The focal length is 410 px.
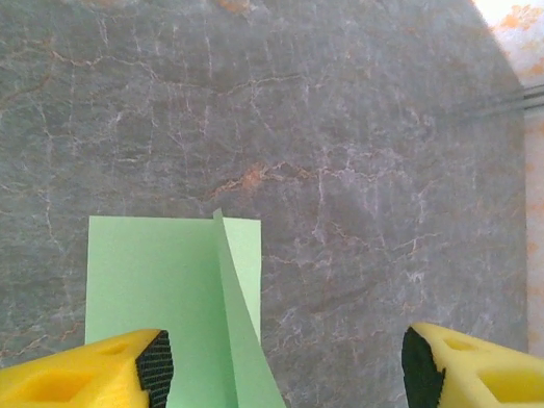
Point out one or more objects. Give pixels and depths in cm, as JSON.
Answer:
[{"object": "plane", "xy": [170, 297], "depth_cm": 19.2}]

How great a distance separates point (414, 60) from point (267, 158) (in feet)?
0.765

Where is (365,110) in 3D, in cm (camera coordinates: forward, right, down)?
(32.4, 7.5, -7.4)

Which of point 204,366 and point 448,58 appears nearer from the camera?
point 204,366

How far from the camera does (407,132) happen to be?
0.370 metres

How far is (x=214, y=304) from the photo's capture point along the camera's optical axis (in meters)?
0.208

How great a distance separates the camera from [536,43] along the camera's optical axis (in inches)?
23.67

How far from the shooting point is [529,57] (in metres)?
0.633

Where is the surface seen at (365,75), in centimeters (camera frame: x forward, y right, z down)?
(32.7, 7.6, -10.4)

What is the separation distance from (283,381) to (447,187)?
282 mm

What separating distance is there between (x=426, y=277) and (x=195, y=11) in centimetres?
29.8

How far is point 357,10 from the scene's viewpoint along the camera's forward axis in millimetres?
325

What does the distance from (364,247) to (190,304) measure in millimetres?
156

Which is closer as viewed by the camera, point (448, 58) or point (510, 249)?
point (448, 58)

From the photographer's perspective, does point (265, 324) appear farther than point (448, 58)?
No

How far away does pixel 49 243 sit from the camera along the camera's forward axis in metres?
0.158

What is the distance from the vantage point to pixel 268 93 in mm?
248

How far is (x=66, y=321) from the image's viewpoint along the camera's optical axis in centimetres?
16.1
